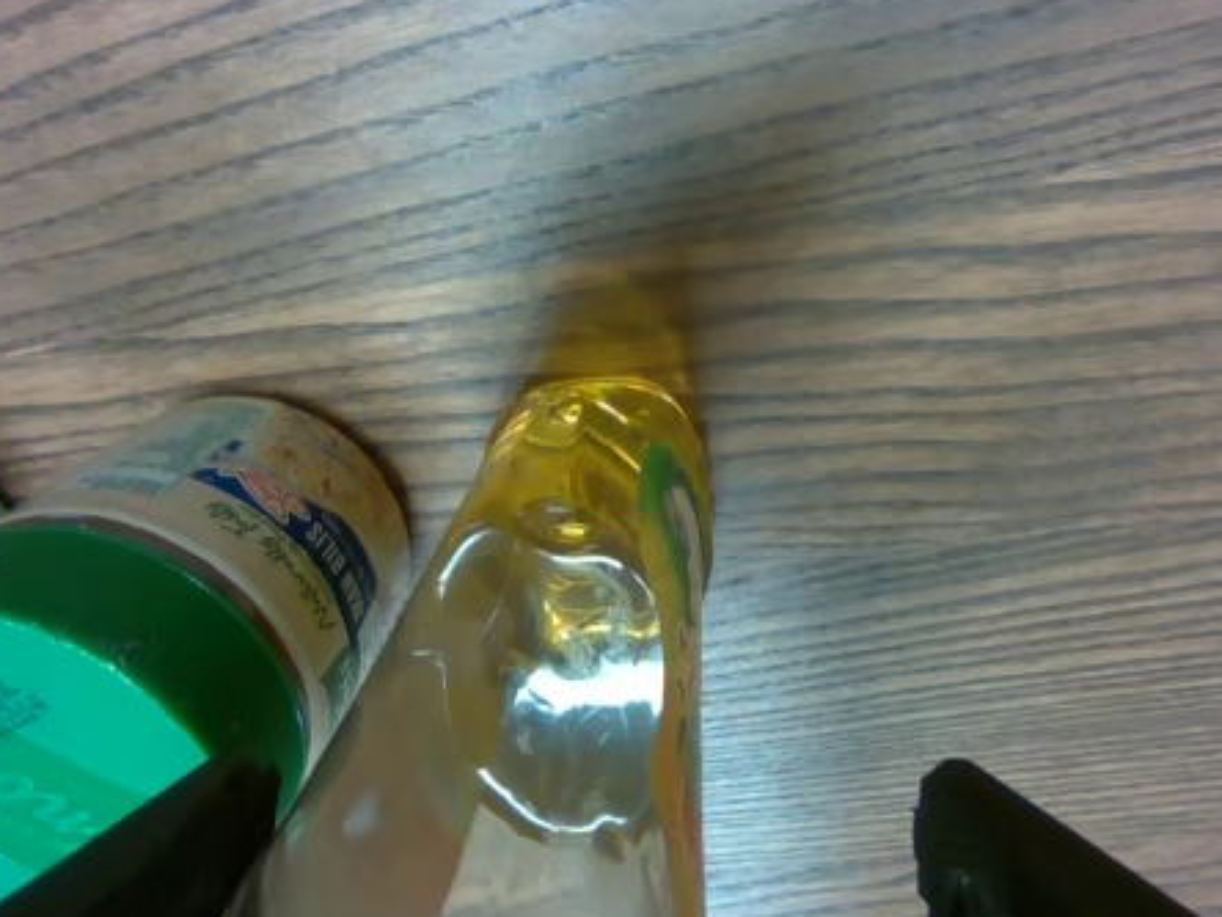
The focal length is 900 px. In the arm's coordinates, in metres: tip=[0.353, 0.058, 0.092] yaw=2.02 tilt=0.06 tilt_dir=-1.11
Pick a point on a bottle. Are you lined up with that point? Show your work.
Bottle: pixel (546, 626)
Spot straight below the gripper: (649, 445)
Error right in the image ≈ -0.010 m
Error up in the image ≈ 0.011 m, ignoring height (the point only appears below the landing spot because of the viewpoint)
Image right, in the arm's axes = (cos(yaw), sin(yaw)) = (cos(2.02), sin(2.02)) = (-0.434, 0.901)
Image up, in the arm's axes = (-sin(yaw), cos(yaw)) = (-0.901, -0.434)
Move = error right · image right + error up · image up = -0.010 · (-0.434, 0.901) + 0.011 · (-0.901, -0.434) = (-0.006, -0.014) m
New position = tip + move = (0.353, 0.058) + (-0.006, -0.014) = (0.347, 0.044) m
Distance to move = √((-0.006)² + (-0.014)²) = 0.015 m
Lined up (within 0.02 m)? 0.015 < 0.02, so yes
